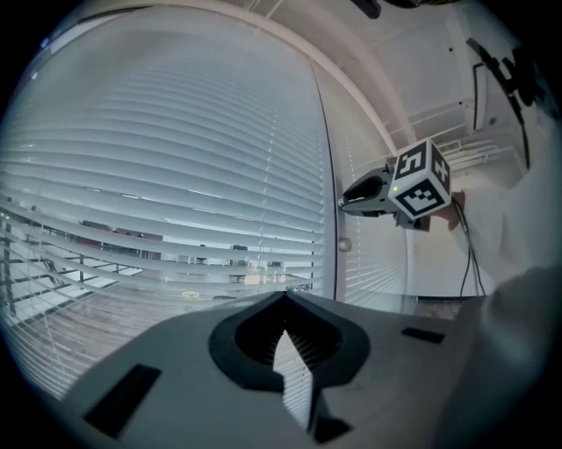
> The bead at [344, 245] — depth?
28.8 centimetres
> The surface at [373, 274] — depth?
45.4 centimetres
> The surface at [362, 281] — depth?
39.5 centimetres
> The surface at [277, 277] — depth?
21.5 centimetres
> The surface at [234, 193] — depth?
19.5 centimetres
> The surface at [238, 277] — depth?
18.0 centimetres
